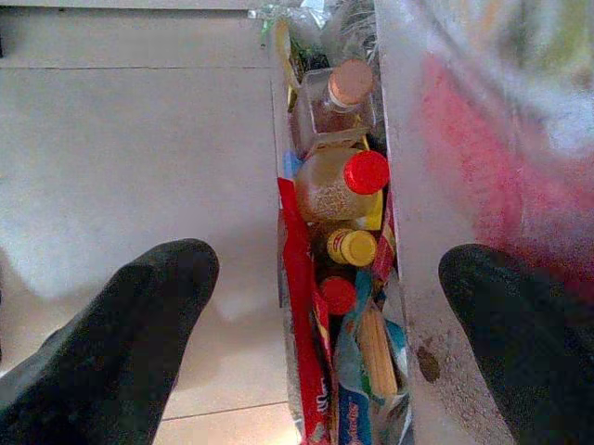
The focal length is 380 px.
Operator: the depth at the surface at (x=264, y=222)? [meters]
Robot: approx. 0.645 meters
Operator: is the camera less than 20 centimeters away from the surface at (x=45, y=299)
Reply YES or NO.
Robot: NO
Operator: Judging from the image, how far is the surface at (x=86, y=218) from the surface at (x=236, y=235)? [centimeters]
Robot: approx. 24.1 centimeters
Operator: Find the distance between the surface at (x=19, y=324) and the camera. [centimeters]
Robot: approx. 58.1 centimeters
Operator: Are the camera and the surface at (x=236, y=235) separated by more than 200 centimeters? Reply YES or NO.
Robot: NO
